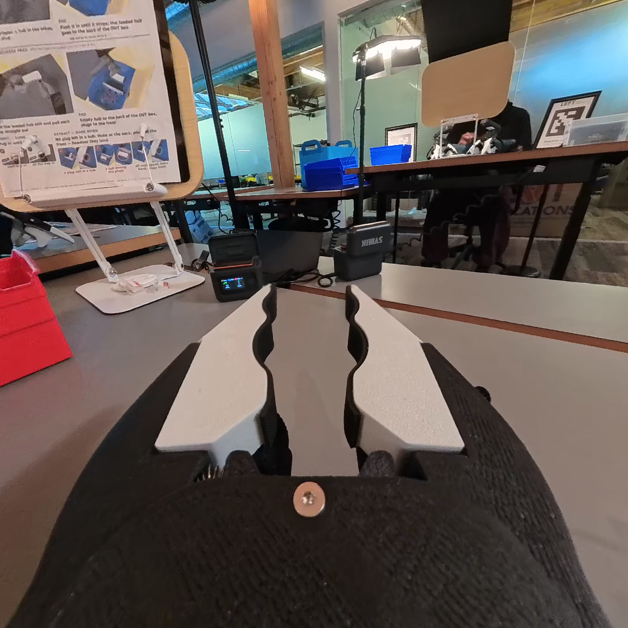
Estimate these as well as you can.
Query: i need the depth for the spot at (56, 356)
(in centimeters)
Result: About 29.5 cm
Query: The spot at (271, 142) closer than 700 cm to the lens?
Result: Yes
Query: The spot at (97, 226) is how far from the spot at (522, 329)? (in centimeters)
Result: About 133.6 cm
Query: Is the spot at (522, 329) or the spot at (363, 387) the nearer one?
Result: The spot at (363, 387)
